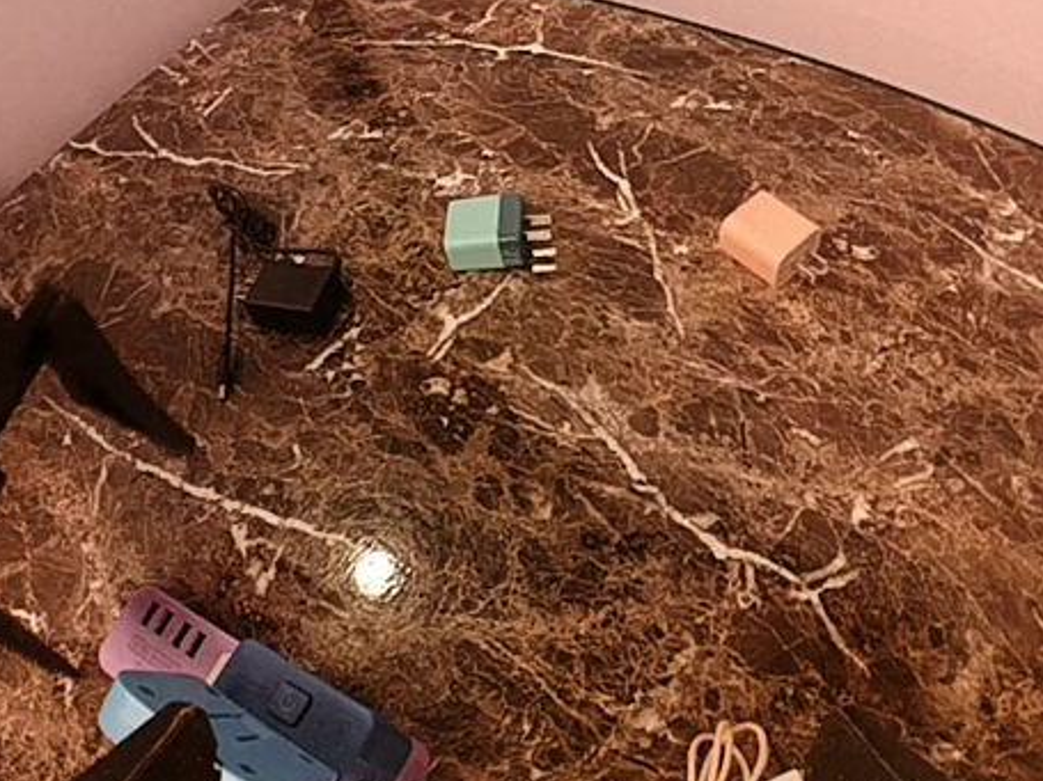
> Suppose the plug seen at [491, 232] and the purple power strip seen at [159, 633] swapped spots. In the image, which side of the plug seen at [491, 232] would the purple power strip seen at [159, 633] then be on: right or left?
[a] left [b] right
b
> In image pixel coordinates, with x growing rightward, does the plug seen at [491, 232] have a smaller x value than the purple power strip seen at [159, 633]?
[a] yes [b] no
b
